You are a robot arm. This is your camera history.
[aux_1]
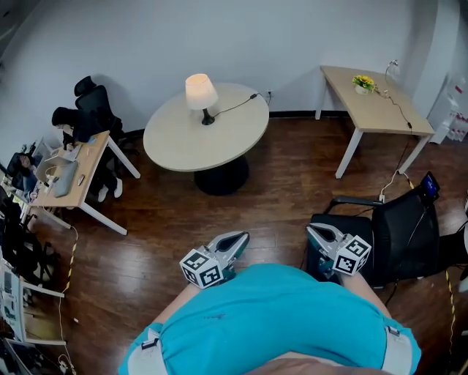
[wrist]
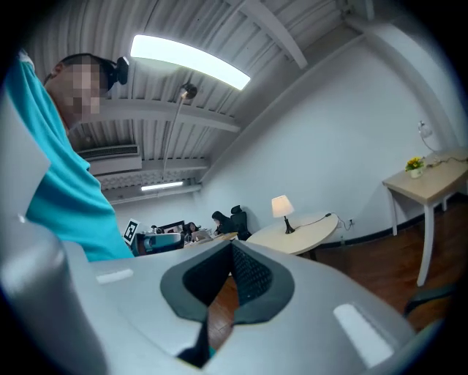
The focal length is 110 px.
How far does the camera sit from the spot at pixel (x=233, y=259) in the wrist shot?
96mm.
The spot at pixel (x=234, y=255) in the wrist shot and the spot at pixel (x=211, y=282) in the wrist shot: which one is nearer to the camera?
The spot at pixel (x=211, y=282) in the wrist shot.
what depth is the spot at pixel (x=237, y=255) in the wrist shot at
90mm.
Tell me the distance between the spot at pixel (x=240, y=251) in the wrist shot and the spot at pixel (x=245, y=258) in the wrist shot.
8mm.
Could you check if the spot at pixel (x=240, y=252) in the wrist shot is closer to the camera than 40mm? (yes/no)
No.
